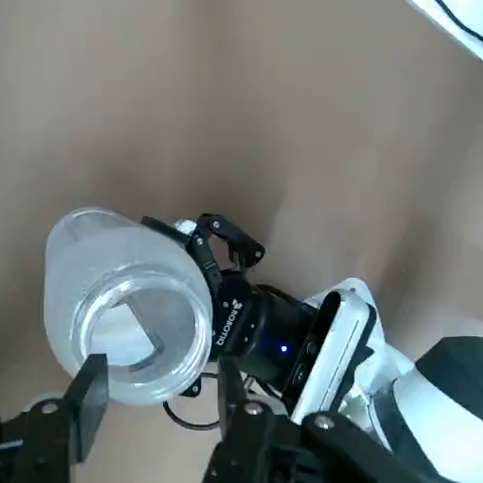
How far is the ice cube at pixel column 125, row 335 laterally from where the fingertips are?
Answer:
Something like 2.0 centimeters to the left.
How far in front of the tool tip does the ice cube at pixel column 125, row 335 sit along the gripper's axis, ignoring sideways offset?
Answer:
2.9 centimeters forward.
